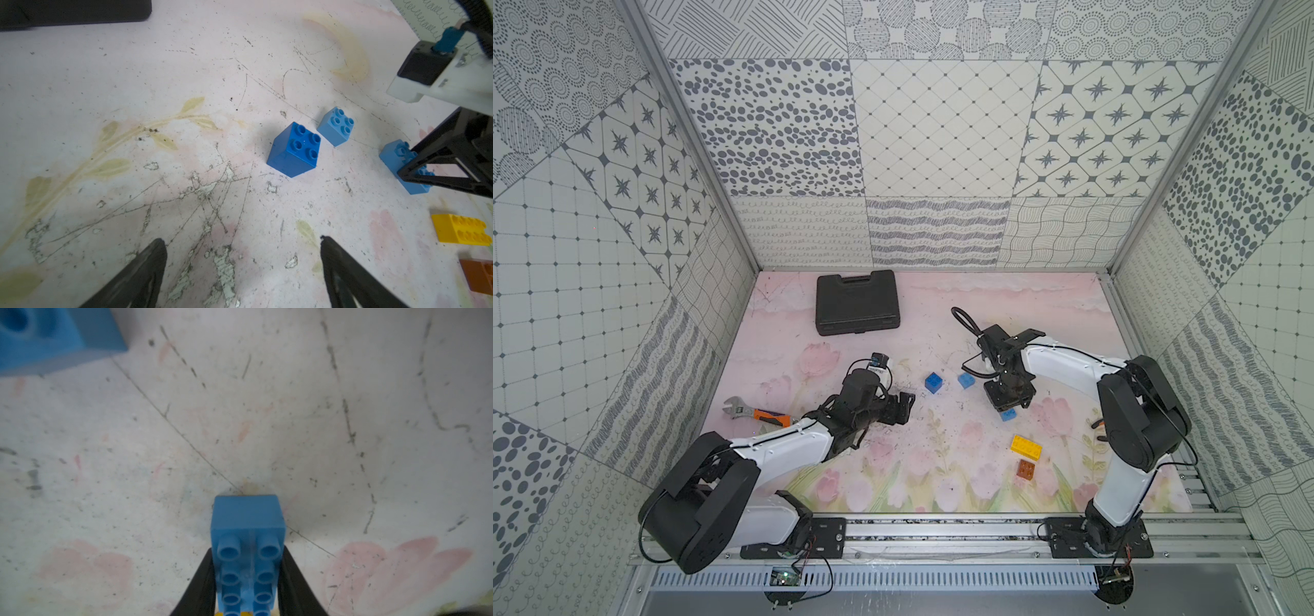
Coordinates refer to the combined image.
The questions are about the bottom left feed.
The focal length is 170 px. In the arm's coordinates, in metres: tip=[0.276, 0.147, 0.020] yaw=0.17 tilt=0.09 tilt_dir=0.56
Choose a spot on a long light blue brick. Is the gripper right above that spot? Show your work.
Long light blue brick: pixel (247, 515)
Where the gripper would land: (245, 557)
Offset right in the image ≈ 0.000 m
Offset up in the image ≈ 0.032 m
Image right, in the arm's axes = (cos(yaw), sin(yaw)) = (cos(0.17), sin(0.17)) = (0.986, 0.169)
Image up, in the arm's axes = (-sin(yaw), cos(yaw)) = (-0.169, 0.986)
Move = offset right · image right + offset up · image up = 0.000 · (0.986, 0.169) + 0.032 · (-0.169, 0.986) = (-0.005, 0.032) m
Target = tip + move = (0.276, 0.147) + (-0.005, 0.032) = (0.271, 0.179) m
Distance to move = √((-0.005)² + 0.032²) = 0.032 m
Lined up (within 0.02 m)? 0.032 ≥ 0.02, so no
